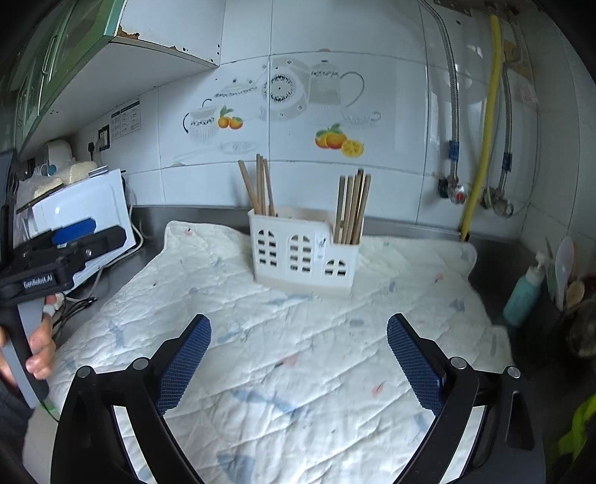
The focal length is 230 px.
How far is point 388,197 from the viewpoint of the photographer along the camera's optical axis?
44.8 centimetres

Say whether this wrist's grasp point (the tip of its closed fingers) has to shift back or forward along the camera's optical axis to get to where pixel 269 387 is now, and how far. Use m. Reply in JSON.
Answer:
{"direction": "forward", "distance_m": 0.120}

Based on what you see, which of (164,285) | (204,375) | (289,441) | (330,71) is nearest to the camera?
(289,441)

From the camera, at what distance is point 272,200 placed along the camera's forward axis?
16.60 inches

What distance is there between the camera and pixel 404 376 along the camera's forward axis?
25.2 cm

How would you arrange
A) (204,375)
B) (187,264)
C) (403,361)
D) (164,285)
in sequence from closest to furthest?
(403,361)
(204,375)
(164,285)
(187,264)

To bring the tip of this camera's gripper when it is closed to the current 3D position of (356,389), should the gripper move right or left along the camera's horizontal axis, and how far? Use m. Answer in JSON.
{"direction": "right", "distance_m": 0.073}

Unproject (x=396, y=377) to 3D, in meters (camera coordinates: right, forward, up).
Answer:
(0.132, 0.252, -0.165)

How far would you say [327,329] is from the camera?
341mm

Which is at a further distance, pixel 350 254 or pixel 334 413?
pixel 350 254

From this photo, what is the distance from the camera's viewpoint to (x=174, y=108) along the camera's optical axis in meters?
0.442

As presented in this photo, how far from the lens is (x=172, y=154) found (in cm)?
50.5

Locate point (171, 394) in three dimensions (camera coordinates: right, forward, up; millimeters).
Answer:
(-47, 65, -53)

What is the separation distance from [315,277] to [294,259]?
48mm

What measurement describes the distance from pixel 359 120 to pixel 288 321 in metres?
0.398

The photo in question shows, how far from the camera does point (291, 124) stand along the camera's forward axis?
0.423 metres

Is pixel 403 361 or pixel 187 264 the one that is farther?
pixel 187 264

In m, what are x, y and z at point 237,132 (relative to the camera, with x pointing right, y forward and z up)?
(-0.134, 0.451, 0.270)

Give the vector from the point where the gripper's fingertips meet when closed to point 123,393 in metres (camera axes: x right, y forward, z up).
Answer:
(-0.058, -0.081, -0.009)

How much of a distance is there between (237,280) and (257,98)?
39.3 centimetres

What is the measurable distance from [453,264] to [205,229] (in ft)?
1.963

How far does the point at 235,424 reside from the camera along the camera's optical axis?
0.655 feet

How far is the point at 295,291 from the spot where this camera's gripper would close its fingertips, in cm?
29.7

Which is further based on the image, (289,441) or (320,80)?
(320,80)

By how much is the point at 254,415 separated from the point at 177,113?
0.646m

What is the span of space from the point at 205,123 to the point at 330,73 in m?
0.304

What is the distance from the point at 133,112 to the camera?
0.462m
